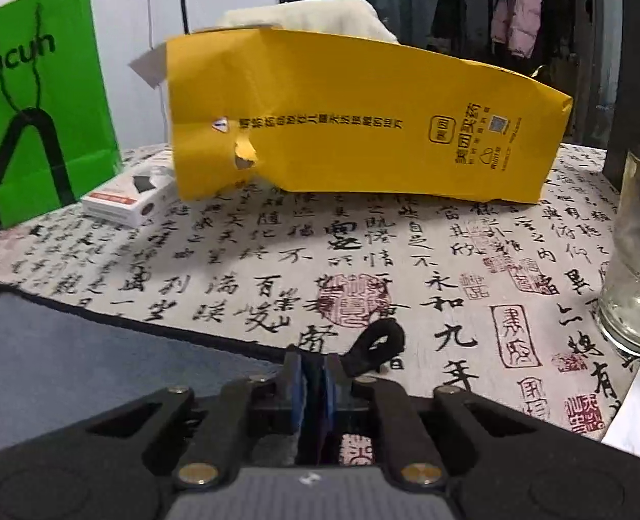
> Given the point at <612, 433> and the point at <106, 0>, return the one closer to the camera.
point at <612, 433>
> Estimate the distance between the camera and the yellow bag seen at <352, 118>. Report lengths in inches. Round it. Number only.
9
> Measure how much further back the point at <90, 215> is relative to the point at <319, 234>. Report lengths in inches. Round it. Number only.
3
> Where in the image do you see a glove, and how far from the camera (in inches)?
Not visible.
